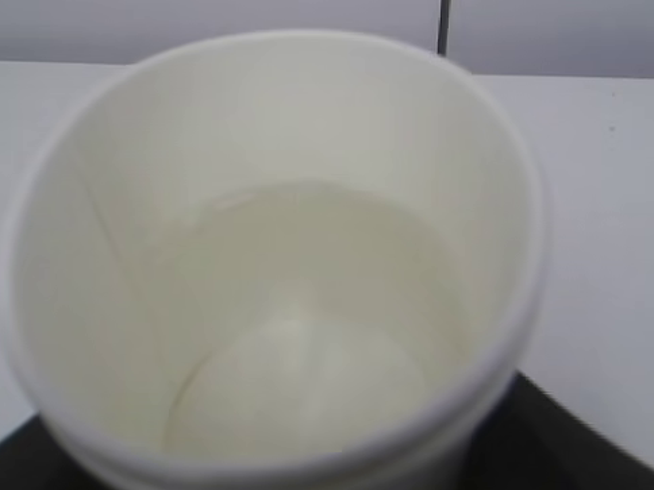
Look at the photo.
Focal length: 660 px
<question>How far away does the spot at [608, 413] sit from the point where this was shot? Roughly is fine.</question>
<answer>Maybe 17 cm.</answer>
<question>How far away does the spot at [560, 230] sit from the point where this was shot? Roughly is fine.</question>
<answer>Maybe 22 cm.</answer>
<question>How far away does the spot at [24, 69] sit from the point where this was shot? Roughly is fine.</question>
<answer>Maybe 31 cm.</answer>
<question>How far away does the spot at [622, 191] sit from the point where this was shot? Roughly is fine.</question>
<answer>Maybe 23 cm.</answer>
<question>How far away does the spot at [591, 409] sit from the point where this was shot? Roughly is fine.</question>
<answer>Maybe 17 cm.</answer>
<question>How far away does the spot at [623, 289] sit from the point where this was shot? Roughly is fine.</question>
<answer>Maybe 20 cm.</answer>
